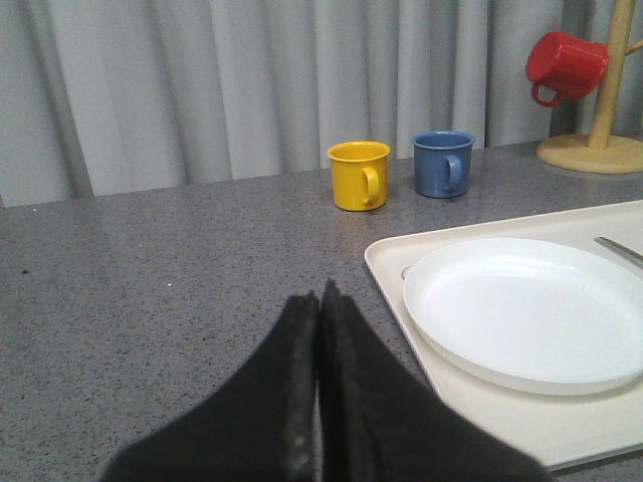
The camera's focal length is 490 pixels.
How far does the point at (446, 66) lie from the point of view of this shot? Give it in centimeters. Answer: 77.1 cm
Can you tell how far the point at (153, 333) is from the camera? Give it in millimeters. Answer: 407 mm
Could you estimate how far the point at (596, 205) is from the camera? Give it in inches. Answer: 22.7 in
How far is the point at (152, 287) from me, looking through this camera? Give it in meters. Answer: 0.474 m
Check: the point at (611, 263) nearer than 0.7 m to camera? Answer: yes
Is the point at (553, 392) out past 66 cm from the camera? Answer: no
